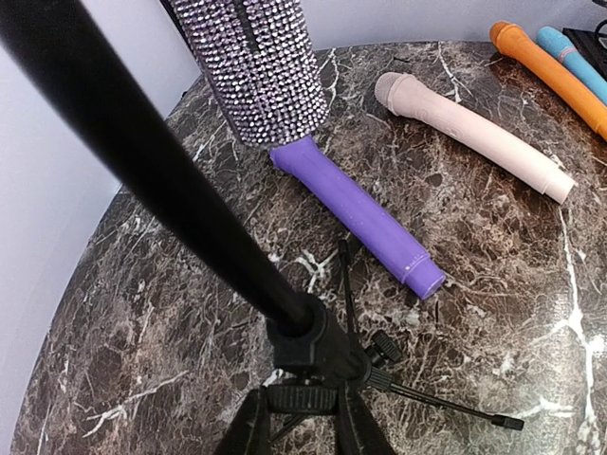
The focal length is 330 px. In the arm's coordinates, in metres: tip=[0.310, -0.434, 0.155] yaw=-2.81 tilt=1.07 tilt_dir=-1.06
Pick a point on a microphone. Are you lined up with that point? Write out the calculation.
Microphone: pixel (408, 99)
Where the gripper would land if lowered straight down: (303, 400)
Offset right in the image ≈ 0.091 m
Offset up in the image ≈ 0.279 m
Image right, in the arm's axes = (cos(yaw), sin(yaw)) = (cos(-2.81), sin(-2.81)) = (-0.946, -0.326)
Image up, in the arm's axes = (-sin(yaw), cos(yaw)) = (0.326, -0.946)
Move = offset right · image right + offset up · image up = 0.091 · (-0.946, -0.326) + 0.279 · (0.326, -0.946) = (0.005, -0.294) m
Target = tip + move = (0.310, -0.434) + (0.005, -0.294) = (0.315, -0.728) m
Length of the move = √(0.005² + (-0.294)²) = 0.294 m
Lined up (within 0.02 m)? 0.294 ≥ 0.02, so no
